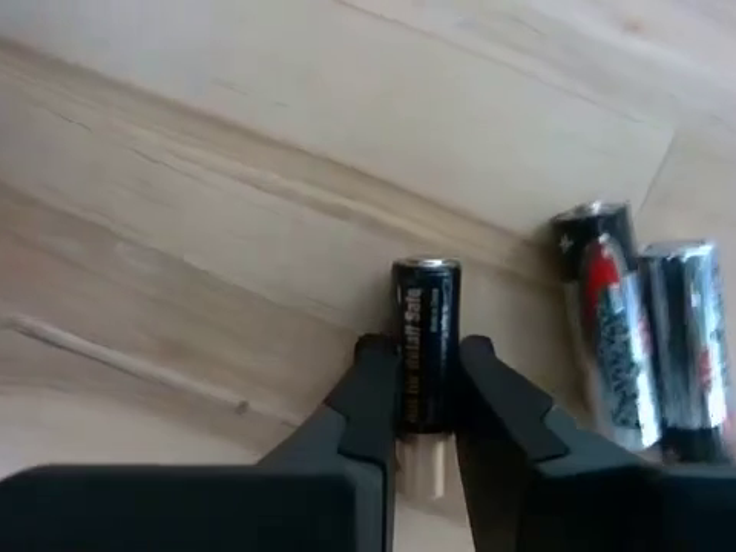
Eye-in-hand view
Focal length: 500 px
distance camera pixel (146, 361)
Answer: Depth: 11.2 cm.
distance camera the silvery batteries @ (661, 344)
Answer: Depth: 9.4 cm.
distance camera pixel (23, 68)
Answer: Depth: 10.0 cm.
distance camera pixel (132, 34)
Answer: Depth: 9.8 cm.
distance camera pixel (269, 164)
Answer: Depth: 10.2 cm.
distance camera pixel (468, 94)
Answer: Depth: 9.8 cm.
